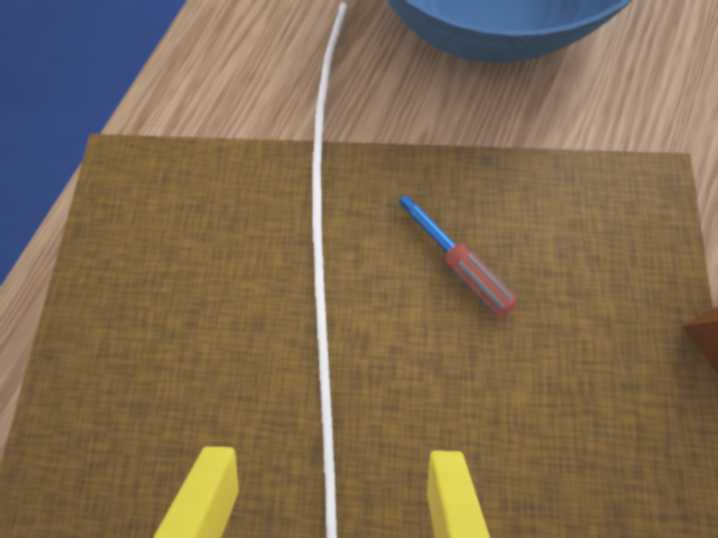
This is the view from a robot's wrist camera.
**Question:** Need the farther of the screwdriver @ column 466, row 265 and the spot at column 484, row 108 from the camera.
A: the screwdriver @ column 466, row 265
B: the spot at column 484, row 108
**Answer:** B

**Question:** Compute the norm of the vector from the screwdriver @ column 466, row 265 to the spot at column 371, row 124.
A: 0.126 m
B: 0.066 m
**Answer:** A

**Question:** Could you estimate how far the spot at column 235, row 370 is from the camera?
A: 0.118 m
B: 0.253 m
C: 0.539 m
D: 0.056 m
**Answer:** B

**Question:** Is the spot at column 398, row 191 more distant from the camera than 0.63 m?
A: Yes
B: No
**Answer:** B

